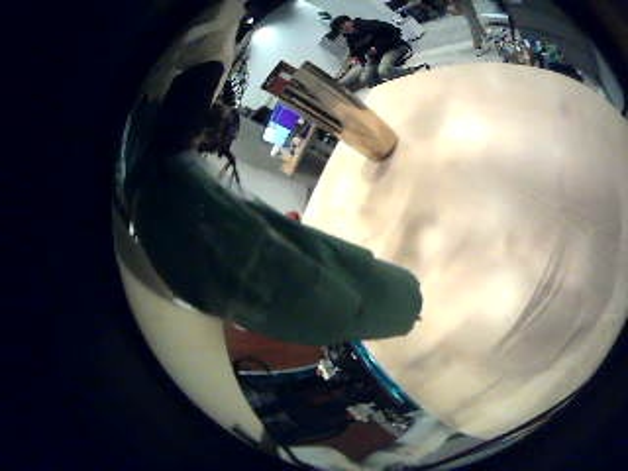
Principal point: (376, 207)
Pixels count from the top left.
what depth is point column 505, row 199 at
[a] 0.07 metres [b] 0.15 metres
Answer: [b] 0.15 metres
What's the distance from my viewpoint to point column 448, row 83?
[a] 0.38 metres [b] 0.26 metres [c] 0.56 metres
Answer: [b] 0.26 metres
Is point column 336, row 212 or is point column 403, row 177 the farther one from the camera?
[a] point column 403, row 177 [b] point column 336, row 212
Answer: [b] point column 336, row 212
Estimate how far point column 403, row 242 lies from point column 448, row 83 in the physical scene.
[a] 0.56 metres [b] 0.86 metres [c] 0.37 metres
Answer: [c] 0.37 metres
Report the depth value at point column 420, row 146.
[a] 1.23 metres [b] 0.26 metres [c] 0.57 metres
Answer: [b] 0.26 metres
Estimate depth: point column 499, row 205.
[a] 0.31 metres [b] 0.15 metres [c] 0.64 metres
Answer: [b] 0.15 metres
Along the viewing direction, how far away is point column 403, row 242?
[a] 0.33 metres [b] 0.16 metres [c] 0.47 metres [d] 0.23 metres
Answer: [d] 0.23 metres
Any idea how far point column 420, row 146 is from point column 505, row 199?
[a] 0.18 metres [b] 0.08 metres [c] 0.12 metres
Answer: [a] 0.18 metres
